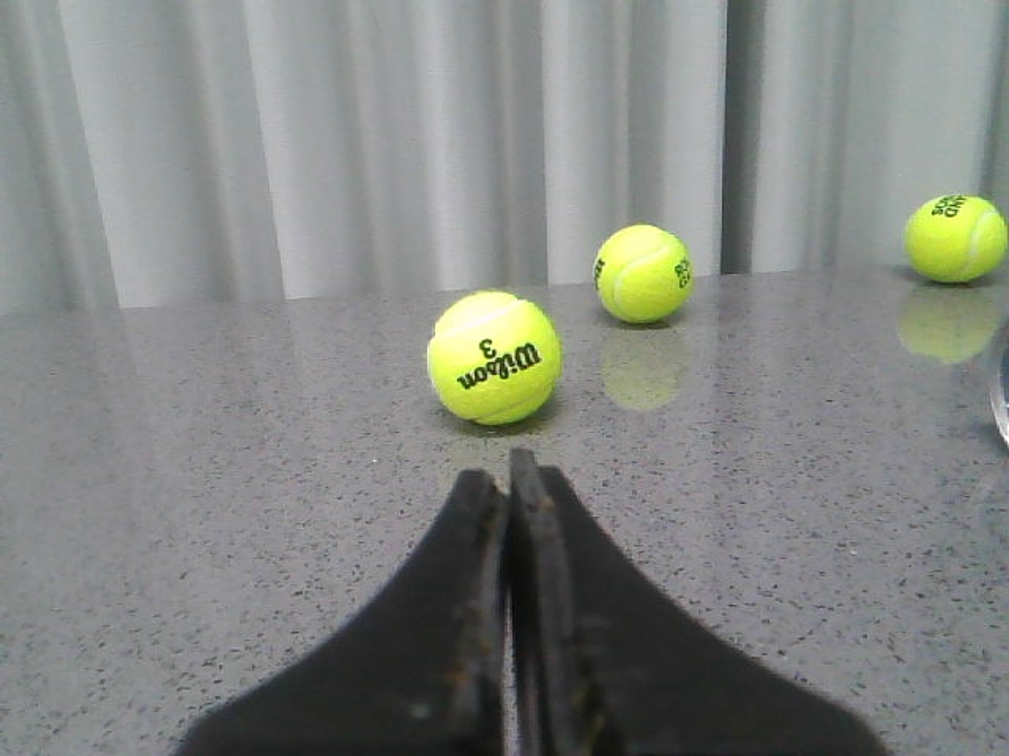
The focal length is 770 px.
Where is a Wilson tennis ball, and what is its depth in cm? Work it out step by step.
Location: (642, 274)
Edge pixels: (644, 224), (644, 322)
Size in pixels = 322 - 224 = 98 px
Physical size: about 6.7 cm
Distance from the camera = focal length * physical size / size in pixels = 770 * 6.7 / 98 = 52.6 cm
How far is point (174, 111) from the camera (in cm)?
63.3
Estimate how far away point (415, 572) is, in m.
0.087
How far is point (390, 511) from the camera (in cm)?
32.4
